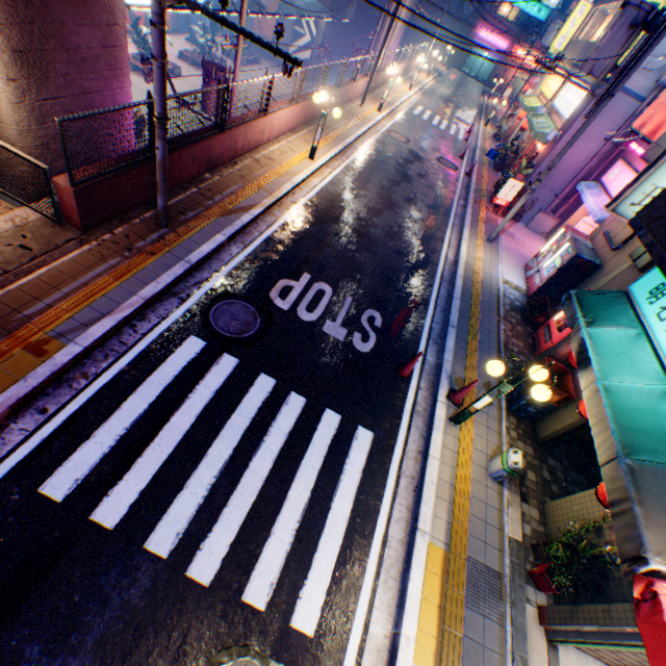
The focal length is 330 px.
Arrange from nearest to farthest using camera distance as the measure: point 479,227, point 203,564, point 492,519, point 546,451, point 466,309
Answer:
point 203,564 → point 492,519 → point 546,451 → point 466,309 → point 479,227

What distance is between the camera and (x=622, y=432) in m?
4.48

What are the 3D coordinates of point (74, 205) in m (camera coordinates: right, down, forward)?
(-4.93, -2.43, 6.35)

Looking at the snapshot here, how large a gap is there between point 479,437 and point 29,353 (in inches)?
327

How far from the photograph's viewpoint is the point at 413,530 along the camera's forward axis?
18.3 ft

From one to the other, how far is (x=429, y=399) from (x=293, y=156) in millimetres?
10175

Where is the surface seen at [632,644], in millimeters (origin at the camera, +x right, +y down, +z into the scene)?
(3780, 3938, 4207)

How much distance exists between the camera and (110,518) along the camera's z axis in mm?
4402

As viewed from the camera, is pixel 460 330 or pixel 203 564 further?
pixel 460 330

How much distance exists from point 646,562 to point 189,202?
34.3 feet

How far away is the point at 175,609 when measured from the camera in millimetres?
4086

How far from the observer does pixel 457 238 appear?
13.5 metres

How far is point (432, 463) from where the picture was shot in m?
6.38

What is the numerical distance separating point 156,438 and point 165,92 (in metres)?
5.86

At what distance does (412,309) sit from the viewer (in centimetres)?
954

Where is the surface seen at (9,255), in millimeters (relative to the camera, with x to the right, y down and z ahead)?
(-5682, -1363, 5855)

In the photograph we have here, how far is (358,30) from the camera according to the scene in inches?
1816

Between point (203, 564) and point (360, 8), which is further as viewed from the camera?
point (360, 8)

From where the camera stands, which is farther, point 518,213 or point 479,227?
point 518,213

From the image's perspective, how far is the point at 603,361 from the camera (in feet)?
17.9

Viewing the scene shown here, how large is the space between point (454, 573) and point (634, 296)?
19.3ft

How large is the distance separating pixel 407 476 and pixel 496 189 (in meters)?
17.3

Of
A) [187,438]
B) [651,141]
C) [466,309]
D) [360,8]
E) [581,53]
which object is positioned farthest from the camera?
[360,8]
